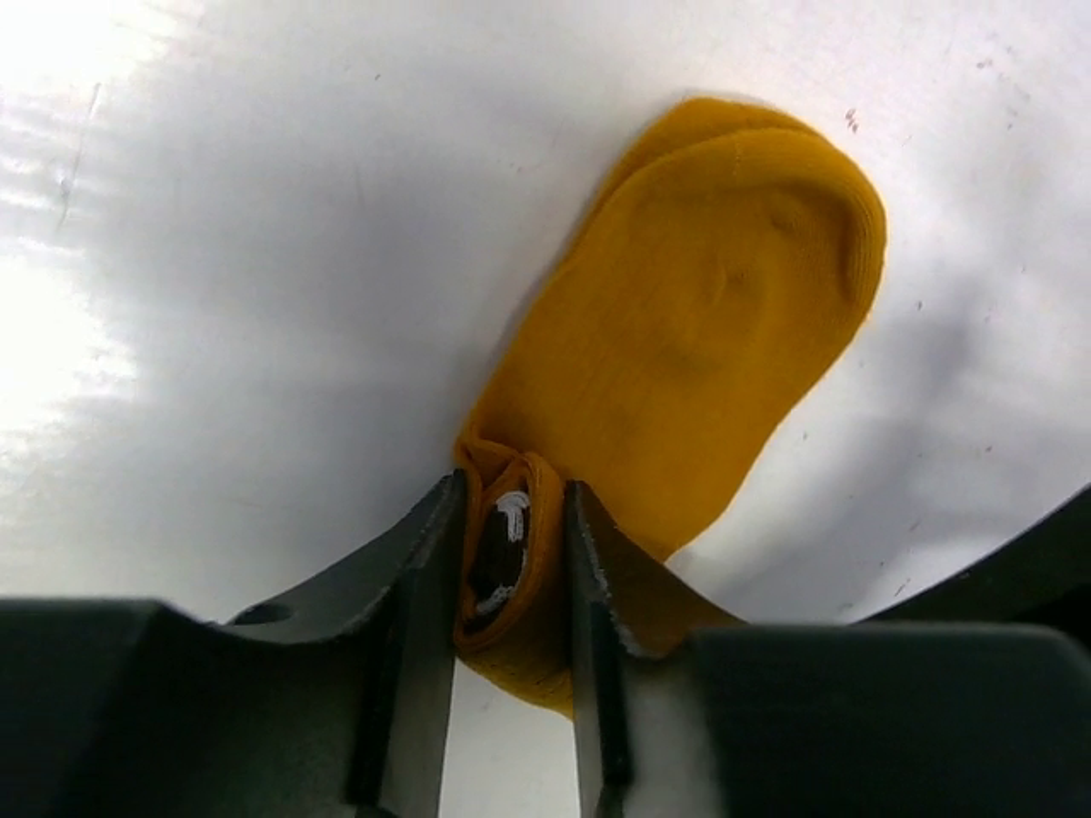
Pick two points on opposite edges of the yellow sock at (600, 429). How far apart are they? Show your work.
Actual size ≈ 13.5 cm
Edges: (460, 617), (820, 137)
Size in the image = √((820 − 460)² + (617 − 137)²) = 600 px
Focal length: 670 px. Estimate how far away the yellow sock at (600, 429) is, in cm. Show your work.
Depth = focal length × actual size ÷ size in the image = 670 × 13.5 ÷ 600 = 15.1 cm
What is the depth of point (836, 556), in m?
0.227
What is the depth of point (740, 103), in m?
0.150
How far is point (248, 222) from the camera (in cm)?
11.7
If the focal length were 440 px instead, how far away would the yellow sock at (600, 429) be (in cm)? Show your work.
Depth = focal length × actual size ÷ size in the image = 440 × 13.5 ÷ 600 = 9.9 cm
